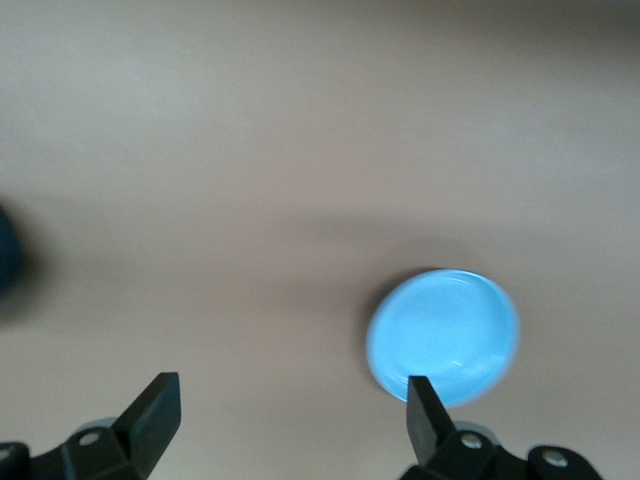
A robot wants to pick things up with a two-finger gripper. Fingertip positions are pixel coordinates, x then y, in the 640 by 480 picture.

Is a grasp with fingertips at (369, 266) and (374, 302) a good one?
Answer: No

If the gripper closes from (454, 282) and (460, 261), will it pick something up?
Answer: Yes

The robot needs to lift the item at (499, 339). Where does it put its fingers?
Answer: [[422, 258], [424, 294]]

